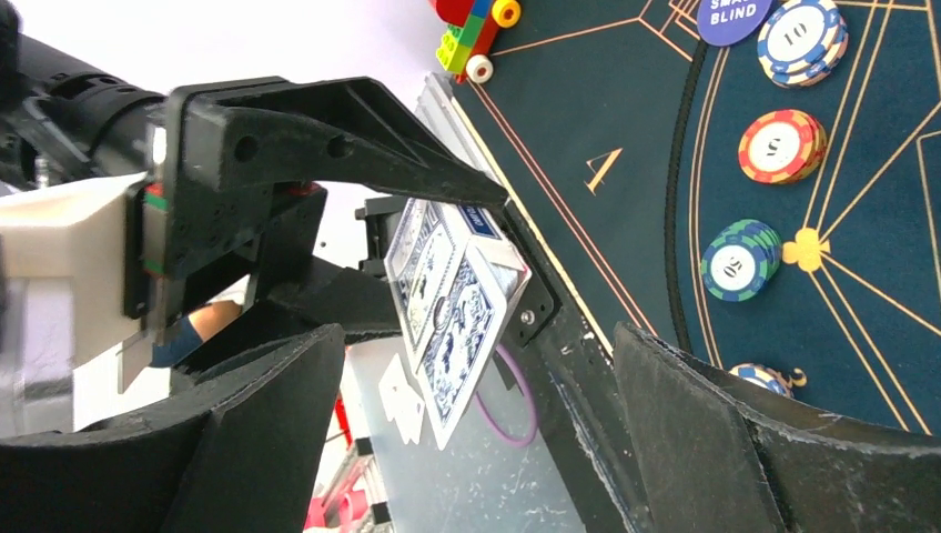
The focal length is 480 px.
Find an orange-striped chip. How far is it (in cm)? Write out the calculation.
Pixel: (776, 147)
Edge pixels: (773, 112), (780, 182)
Size in the image = √((780 - 773)² + (182 - 112)²) = 70 px
True size ≈ 4.0 cm
Depth = focal length × true size / size in the image = 480 × 4.0 / 70 = 27.4 cm
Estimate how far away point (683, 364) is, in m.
0.106
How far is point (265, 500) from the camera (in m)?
0.095
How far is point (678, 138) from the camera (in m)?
0.334
